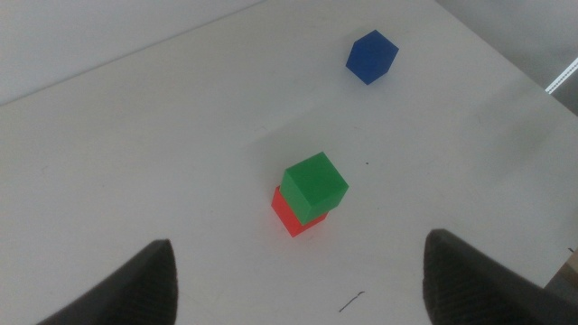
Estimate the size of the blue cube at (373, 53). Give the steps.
Real size ≈ 7.2 cm
Edges: (355, 74), (387, 38)
Size in pixels = √((387 - 355)² + (74 - 38)²) = 48 px
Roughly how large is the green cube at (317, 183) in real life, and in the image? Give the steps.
Real size ≈ 6.6 cm
Edges: (288, 203), (337, 170)
Size in pixels = √((337 - 288)² + (203 - 170)²) = 59 px
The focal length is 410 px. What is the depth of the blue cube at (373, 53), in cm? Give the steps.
Depth = focal length × real size / size in pixels = 410 × 7.2 / 48 = 61.5 cm
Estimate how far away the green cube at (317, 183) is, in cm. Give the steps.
Depth = focal length × real size / size in pixels = 410 × 6.6 / 59 = 45.9 cm
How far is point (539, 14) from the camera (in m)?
0.789
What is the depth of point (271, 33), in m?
0.687
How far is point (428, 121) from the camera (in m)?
0.627
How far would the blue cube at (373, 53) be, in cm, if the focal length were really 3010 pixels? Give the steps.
Depth = focal length × real size / size in pixels = 3010 × 7.2 / 48 = 451.5 cm
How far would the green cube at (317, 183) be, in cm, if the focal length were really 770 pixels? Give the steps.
Depth = focal length × real size / size in pixels = 770 × 6.6 / 59 = 86.1 cm
